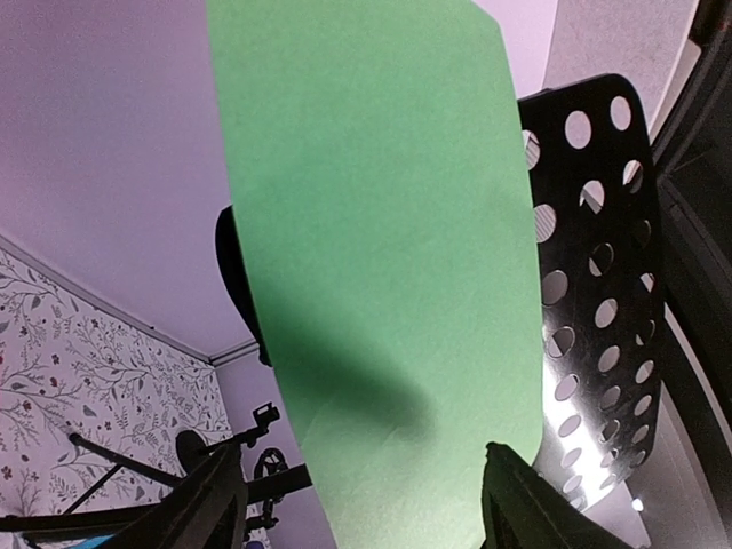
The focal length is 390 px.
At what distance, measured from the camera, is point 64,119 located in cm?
35.8

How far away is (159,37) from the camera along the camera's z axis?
34.3cm

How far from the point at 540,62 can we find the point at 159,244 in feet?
2.420

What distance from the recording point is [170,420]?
71.3cm

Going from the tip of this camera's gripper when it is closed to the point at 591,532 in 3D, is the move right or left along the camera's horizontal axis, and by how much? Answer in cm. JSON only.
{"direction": "right", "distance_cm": 4.1}

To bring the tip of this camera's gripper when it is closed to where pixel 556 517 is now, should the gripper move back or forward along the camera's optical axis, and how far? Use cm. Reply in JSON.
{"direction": "back", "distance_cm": 3.7}

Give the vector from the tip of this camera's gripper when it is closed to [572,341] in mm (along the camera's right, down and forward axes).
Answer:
(141, -3, 141)

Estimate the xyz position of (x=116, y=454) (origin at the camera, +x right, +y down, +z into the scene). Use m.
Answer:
(-0.284, 0.213, 0.352)

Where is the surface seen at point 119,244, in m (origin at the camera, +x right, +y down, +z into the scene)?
(-0.411, -0.043, 0.572)

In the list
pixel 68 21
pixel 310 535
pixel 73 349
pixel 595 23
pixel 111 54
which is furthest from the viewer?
pixel 310 535

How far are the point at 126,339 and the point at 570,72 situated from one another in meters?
0.962

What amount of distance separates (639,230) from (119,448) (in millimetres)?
740

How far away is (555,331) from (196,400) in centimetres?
87.3

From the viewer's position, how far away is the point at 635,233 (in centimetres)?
22.1

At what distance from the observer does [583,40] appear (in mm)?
459

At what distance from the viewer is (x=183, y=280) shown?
73.1 centimetres

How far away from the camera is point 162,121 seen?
17.18 inches

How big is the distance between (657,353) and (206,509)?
0.347 m

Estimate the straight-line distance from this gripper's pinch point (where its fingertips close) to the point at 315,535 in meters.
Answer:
1.015

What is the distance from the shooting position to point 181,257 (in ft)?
2.211

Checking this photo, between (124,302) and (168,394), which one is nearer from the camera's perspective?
(124,302)

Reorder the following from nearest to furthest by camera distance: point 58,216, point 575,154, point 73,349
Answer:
1. point 575,154
2. point 58,216
3. point 73,349

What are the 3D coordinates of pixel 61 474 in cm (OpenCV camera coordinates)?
(-40.8, 27.7, 36.7)

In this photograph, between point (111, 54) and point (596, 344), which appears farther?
point (111, 54)

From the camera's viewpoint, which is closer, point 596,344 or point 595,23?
point 596,344

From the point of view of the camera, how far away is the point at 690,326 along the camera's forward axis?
5.173 ft

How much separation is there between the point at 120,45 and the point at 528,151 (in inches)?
16.80
